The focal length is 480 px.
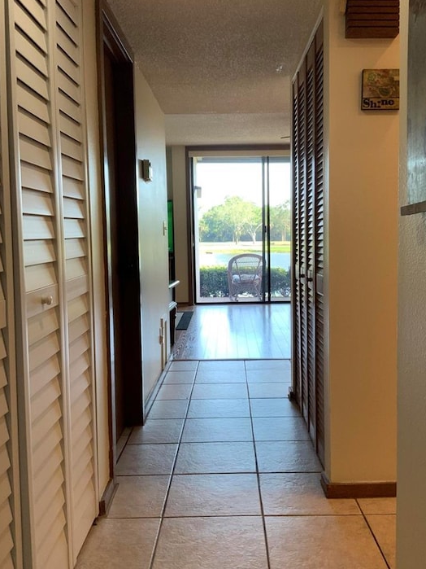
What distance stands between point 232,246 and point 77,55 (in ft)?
20.8

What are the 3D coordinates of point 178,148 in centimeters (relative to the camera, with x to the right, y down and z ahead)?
(-55, -216, 768)

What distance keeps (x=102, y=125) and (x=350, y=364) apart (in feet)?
4.95

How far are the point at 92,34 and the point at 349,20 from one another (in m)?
1.05

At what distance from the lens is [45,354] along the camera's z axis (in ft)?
4.70

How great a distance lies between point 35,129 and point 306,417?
2178mm

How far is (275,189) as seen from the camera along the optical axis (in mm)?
7862

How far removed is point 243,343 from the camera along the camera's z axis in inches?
203

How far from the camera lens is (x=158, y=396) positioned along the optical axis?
3.51 meters

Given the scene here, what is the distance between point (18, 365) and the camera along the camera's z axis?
1230mm

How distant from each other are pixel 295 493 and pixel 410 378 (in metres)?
1.29

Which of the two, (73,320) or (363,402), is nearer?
(73,320)

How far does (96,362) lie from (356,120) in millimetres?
1480

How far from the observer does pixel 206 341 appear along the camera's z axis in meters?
5.28

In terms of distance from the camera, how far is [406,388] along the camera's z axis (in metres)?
1.12

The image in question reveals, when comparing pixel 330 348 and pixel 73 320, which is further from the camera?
pixel 330 348

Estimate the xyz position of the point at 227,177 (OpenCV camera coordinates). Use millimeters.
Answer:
(237, -1759, 7938)

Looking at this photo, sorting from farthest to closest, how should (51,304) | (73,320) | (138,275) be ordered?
(138,275) → (73,320) → (51,304)

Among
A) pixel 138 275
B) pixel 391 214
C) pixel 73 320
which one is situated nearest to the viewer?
pixel 73 320

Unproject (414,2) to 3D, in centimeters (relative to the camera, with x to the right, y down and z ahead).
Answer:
(43, -60, 100)

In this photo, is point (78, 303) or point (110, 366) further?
point (110, 366)

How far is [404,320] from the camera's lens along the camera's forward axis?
1132mm

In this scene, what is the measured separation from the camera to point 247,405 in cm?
327
